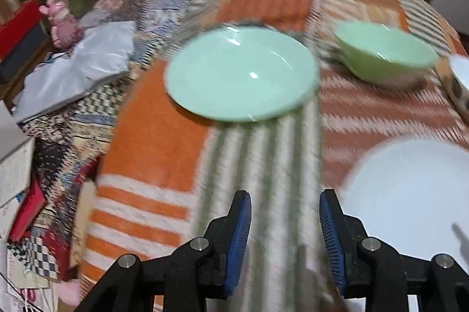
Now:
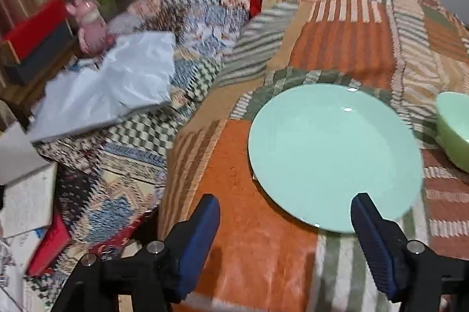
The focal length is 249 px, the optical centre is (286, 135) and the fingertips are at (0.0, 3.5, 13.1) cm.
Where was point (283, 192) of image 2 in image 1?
[189, 100]
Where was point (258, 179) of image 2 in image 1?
[171, 95]
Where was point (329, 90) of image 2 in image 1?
[241, 31]
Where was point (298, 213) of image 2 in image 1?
[198, 112]
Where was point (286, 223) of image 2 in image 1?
[186, 121]
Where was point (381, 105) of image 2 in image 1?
[285, 36]
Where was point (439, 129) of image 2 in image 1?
[343, 50]
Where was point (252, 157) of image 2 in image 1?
[169, 81]
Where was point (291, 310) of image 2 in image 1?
[178, 187]
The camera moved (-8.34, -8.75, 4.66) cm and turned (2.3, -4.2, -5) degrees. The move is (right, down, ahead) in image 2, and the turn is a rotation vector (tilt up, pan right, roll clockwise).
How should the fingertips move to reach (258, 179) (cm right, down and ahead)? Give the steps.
Same point in image 1: (171, 95)
Lens distortion: too large to triangulate
Depth ≈ 21.1 cm
Right of the camera = (x − centre x) × depth / focal length = (258 − 286) × 21.1 / 249 = -2.4 cm
Down from the camera = (y − centre y) × depth / focal length = (179 − 135) × 21.1 / 249 = 3.7 cm
Offset = (right, down, depth) − fingertips = (-2.4, 3.7, 21.1) − (0.0, 3.5, 13.1) = (-2.4, 0.2, 8.0) cm
Between the fingers? no
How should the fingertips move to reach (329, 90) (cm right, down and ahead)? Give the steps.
Same point in image 1: (241, 31)
Lens distortion: too large to triangulate
Depth ≈ 30.1 cm
Right of the camera = (x − centre x) × depth / focal length = (329 − 286) × 30.1 / 249 = 5.2 cm
Down from the camera = (y − centre y) × depth / focal length = (90 − 135) × 30.1 / 249 = -5.4 cm
Offset = (right, down, depth) − fingertips = (5.2, -5.4, 30.1) − (0.0, 3.5, 13.1) = (5.2, -8.9, 17.0) cm
Between the fingers? no
